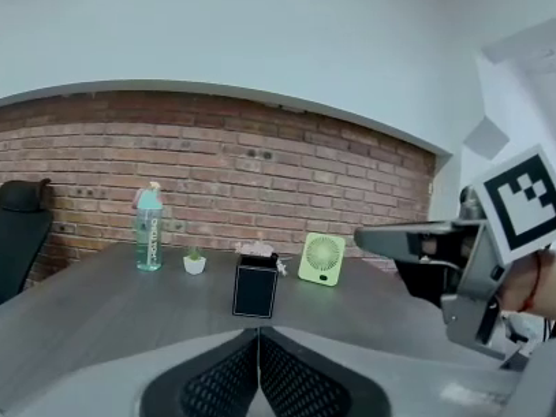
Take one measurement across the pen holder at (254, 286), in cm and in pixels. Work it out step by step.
True size: about 8.7 cm
Edges: (235, 282), (276, 286)
Size in pixels = sqrt((276 - 235)^2 + (286 - 282)^2) = 41 px
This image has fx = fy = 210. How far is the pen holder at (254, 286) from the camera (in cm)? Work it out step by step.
Distance from the camera = focal length * true size / size in pixels = 210 * 8.7 / 41 = 44.6 cm
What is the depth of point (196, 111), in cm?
81.6
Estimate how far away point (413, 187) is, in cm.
107.5
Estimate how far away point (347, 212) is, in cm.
101.7
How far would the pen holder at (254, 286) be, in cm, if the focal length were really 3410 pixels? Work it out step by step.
Distance from the camera = focal length * true size / size in pixels = 3410 * 8.7 / 41 = 723.6 cm
